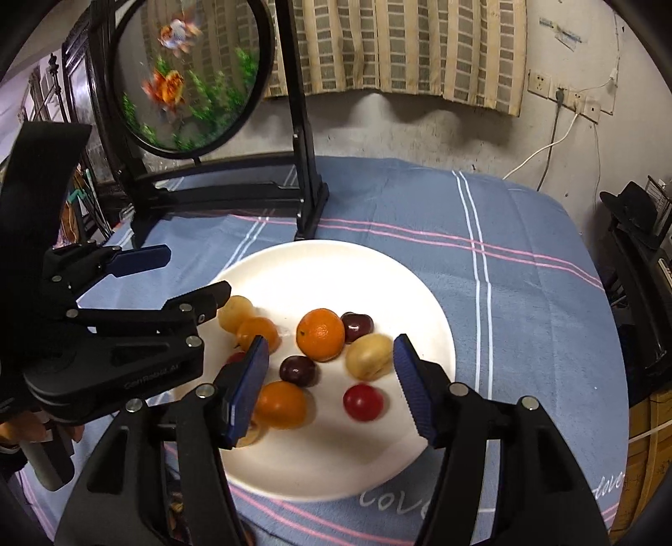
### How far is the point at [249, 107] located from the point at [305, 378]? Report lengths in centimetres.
about 30.2 centimetres

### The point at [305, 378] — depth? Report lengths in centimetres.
about 19.6 centimetres

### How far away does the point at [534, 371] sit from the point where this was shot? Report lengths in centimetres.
about 17.8 centimetres

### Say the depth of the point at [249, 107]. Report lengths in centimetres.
about 25.4 centimetres

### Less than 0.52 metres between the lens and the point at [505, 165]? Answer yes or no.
no

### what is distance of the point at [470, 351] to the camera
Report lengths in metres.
about 0.207 metres

